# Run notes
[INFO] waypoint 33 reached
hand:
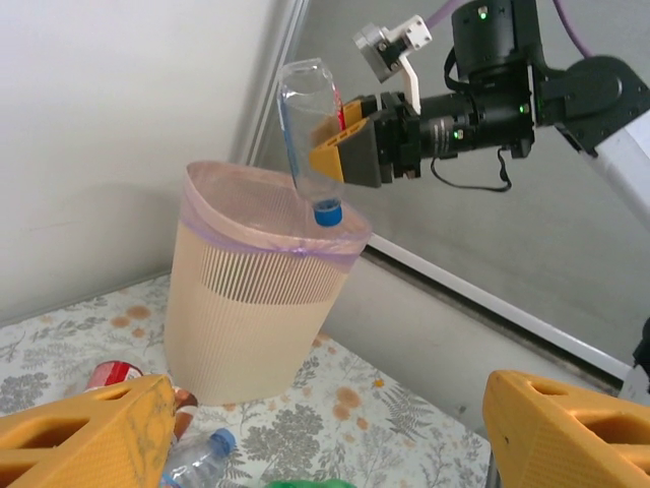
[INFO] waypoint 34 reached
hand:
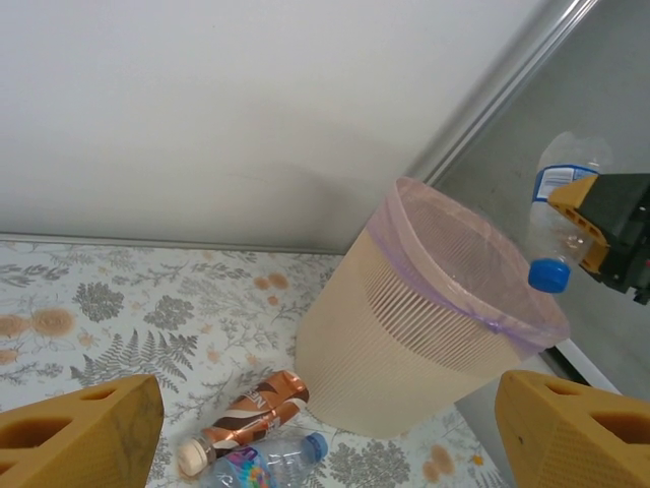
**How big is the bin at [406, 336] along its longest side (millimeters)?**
about 376 millimetres

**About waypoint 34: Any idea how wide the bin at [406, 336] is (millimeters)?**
about 249 millimetres

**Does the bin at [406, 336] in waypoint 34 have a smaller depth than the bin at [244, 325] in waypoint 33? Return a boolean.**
true

